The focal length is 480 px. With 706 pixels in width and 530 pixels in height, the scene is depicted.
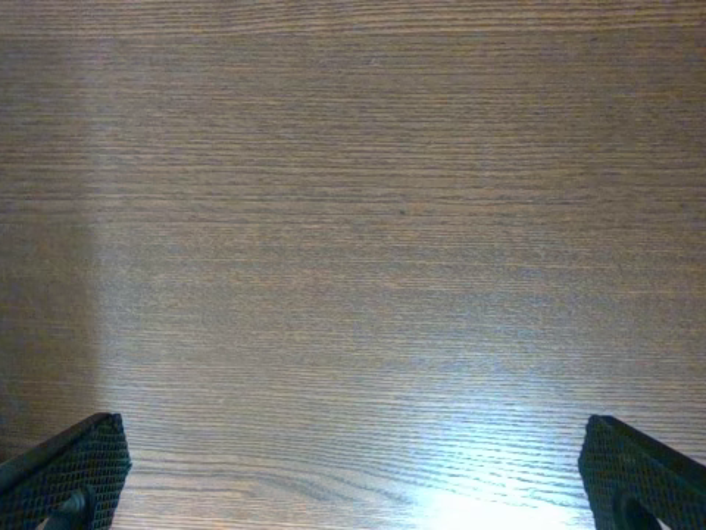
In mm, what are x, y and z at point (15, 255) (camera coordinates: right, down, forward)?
(-204, -6, 285)

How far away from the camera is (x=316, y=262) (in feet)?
0.904

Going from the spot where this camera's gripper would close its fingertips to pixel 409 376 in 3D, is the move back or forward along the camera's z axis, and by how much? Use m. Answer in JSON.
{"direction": "forward", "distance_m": 0.187}

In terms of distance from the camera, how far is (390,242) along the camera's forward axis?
0.891 ft

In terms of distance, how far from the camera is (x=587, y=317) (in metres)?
0.271

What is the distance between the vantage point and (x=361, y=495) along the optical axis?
293mm

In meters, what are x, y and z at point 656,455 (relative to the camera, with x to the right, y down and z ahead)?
(0.047, 0.030, 0.074)

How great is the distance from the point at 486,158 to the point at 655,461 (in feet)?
0.693

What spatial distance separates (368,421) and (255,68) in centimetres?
21.4

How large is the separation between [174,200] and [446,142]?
0.158 metres

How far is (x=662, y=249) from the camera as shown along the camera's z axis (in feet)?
0.867

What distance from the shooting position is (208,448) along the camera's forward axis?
0.294m

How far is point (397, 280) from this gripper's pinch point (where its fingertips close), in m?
0.183

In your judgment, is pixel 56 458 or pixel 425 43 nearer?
pixel 56 458

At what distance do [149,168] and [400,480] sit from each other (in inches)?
9.38

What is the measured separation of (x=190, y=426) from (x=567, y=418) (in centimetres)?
22.6

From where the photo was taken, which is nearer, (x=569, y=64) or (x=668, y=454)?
(x=668, y=454)

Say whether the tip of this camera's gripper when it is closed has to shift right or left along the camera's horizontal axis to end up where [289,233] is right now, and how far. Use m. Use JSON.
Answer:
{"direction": "left", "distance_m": 0.036}

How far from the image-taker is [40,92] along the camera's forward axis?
0.271 m

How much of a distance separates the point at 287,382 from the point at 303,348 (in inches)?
0.92

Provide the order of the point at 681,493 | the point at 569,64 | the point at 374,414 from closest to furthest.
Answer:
the point at 681,493 < the point at 569,64 < the point at 374,414

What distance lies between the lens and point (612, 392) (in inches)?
10.88

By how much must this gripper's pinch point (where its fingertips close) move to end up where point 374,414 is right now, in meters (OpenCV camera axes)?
(0.014, 0.055, 0.191)

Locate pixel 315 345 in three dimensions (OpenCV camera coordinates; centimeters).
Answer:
(-2.2, 4.7, 28.2)

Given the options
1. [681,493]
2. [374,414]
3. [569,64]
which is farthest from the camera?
[374,414]

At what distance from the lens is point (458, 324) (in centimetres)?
27.6
